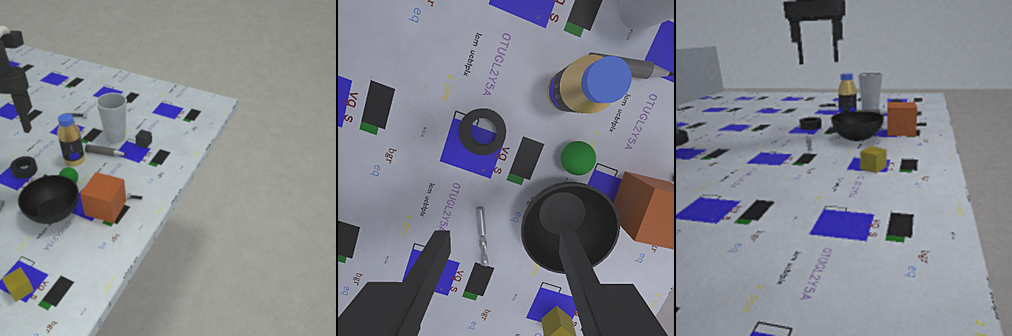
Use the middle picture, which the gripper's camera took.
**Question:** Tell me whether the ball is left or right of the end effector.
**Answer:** right

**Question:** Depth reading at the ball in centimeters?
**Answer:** 24.0

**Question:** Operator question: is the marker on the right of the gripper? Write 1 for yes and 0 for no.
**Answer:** 1

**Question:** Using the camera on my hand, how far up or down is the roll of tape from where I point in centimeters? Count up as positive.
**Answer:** +4.2

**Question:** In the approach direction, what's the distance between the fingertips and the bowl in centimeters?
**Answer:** 14.8

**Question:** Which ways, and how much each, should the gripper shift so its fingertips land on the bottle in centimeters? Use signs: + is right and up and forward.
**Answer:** (+5.6, +9.3, +3.7)

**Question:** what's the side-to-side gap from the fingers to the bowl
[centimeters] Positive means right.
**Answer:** +7.9

